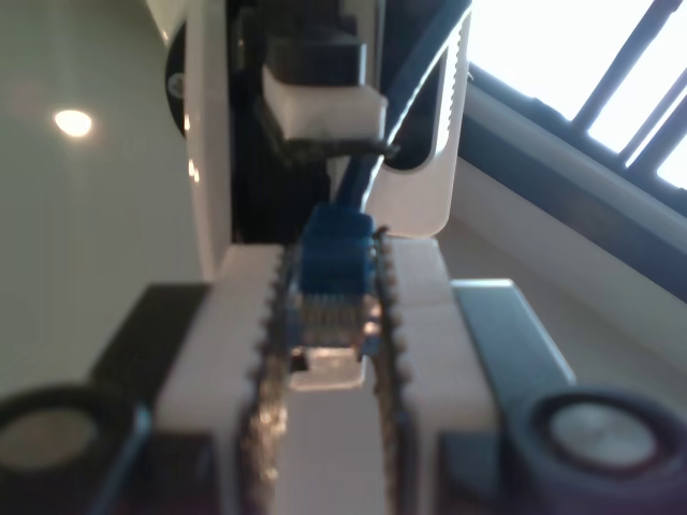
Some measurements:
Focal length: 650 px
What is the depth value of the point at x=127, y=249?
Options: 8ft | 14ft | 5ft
8ft
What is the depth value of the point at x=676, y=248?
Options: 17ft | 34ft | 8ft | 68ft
8ft
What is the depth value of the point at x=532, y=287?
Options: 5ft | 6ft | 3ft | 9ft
9ft
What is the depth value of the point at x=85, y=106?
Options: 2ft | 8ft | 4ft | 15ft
8ft
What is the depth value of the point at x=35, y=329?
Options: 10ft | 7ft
7ft
